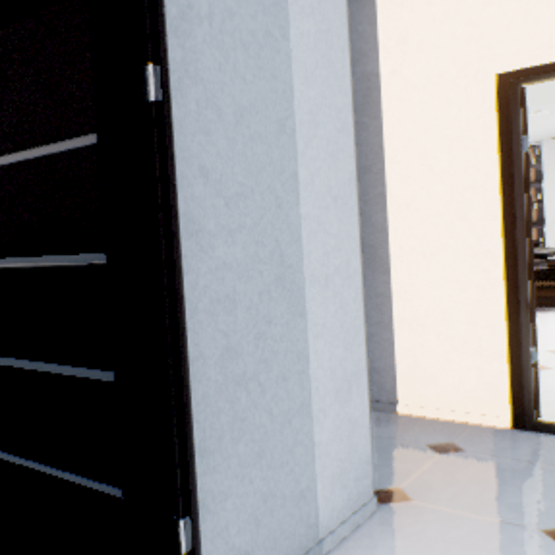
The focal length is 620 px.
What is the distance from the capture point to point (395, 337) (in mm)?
4337

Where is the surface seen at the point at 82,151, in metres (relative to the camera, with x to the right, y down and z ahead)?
(-0.63, -0.40, 1.91)

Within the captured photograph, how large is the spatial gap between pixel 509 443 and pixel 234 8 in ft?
9.38

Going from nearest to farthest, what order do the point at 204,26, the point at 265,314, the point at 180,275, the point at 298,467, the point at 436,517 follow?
the point at 180,275, the point at 204,26, the point at 265,314, the point at 298,467, the point at 436,517

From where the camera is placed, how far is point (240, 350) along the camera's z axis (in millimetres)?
2076

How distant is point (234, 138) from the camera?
6.76ft

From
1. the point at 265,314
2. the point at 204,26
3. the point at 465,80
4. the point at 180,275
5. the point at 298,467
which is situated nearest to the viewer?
the point at 180,275

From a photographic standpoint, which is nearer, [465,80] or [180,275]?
[180,275]

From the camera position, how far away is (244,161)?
6.91ft

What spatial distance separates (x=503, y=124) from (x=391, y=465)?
2069 millimetres

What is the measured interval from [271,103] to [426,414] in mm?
2718

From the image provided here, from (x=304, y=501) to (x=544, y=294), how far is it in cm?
754

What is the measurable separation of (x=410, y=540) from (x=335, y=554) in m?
0.33

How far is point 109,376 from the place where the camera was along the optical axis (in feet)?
6.37

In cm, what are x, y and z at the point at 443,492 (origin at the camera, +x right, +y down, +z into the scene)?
(76, 101, 307)

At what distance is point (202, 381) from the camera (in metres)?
1.91

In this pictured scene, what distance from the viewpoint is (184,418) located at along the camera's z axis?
1.80 meters

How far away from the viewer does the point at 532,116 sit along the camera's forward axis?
11343mm

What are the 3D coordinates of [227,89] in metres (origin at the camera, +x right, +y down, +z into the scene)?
(-0.18, -0.62, 2.03)

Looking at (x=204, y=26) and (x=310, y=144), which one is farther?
(x=310, y=144)

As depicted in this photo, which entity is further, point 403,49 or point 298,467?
point 403,49

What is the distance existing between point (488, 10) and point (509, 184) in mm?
1044

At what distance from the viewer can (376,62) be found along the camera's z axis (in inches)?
166
